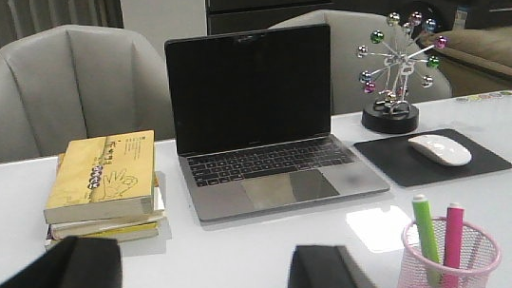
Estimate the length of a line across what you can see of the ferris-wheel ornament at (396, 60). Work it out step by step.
True size ~ 22.2 cm
Edges: (372, 128), (414, 12)
Apparent size = sqrt((414 - 372)**2 + (128 - 12)**2) = 123 px
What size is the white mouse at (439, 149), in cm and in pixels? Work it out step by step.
True size ~ 10.1 cm
Edges: (412, 138), (469, 161)
Apparent size = sqrt((469 - 412)**2 + (161 - 138)**2) = 61 px
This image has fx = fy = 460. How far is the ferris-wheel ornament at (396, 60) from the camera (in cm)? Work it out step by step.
Depth = focal length * true size / apparent size = 460 * 22.2 / 123 = 83.0 cm
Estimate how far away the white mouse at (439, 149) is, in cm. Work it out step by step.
Depth = focal length * true size / apparent size = 460 * 10.1 / 61 = 76.2 cm
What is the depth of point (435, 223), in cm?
50.6
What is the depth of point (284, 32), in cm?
82.2
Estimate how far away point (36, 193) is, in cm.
78.3
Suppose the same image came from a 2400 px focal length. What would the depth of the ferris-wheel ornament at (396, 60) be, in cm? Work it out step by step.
Depth = focal length * true size / apparent size = 2400 * 22.2 / 123 = 433.2 cm
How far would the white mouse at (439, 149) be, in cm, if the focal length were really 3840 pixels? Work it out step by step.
Depth = focal length * true size / apparent size = 3840 * 10.1 / 61 = 635.8 cm
